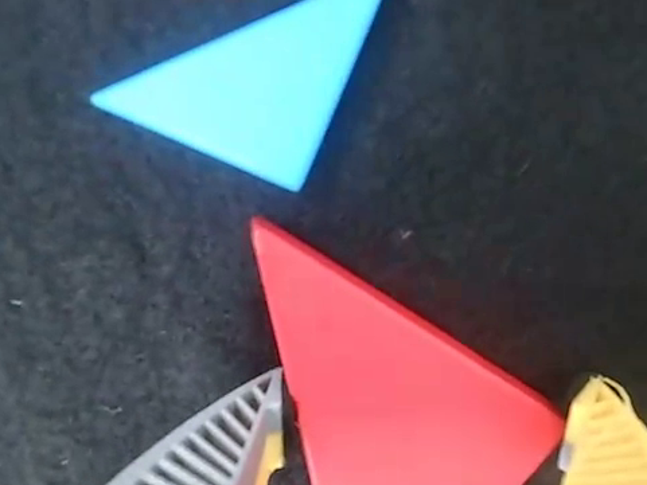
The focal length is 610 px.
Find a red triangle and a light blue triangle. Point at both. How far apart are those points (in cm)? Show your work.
Red triangle: pixel (423, 438), depth ≈ 11.0 cm
Light blue triangle: pixel (249, 98), depth ≈ 8.7 cm
Difference in the image plane ≈ 6.1 cm
Depth difference = 11.0 − 8.7 = 2.3 cm
Total distance = √(difference in the image plane² + depth difference²) = √(6.1² + 2.3²) = 6.5 cm
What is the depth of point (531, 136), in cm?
9.6
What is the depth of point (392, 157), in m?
0.10
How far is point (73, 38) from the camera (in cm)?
9.2
